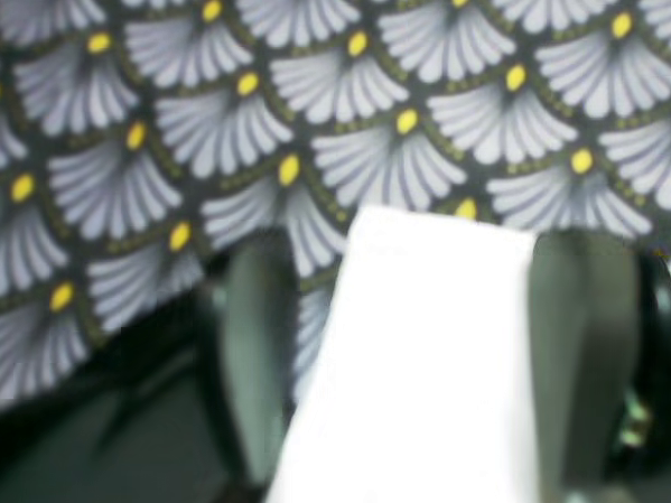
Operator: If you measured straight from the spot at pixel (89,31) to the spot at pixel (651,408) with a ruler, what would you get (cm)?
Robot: 15.8
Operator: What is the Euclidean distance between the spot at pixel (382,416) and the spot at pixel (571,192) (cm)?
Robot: 6.1
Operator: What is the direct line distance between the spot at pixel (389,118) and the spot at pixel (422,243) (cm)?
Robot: 3.3
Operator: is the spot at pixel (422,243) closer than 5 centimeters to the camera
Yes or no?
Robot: No.
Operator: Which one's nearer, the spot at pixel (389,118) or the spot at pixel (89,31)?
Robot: spot at pixel (389,118)
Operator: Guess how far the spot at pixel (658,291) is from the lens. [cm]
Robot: 7.7
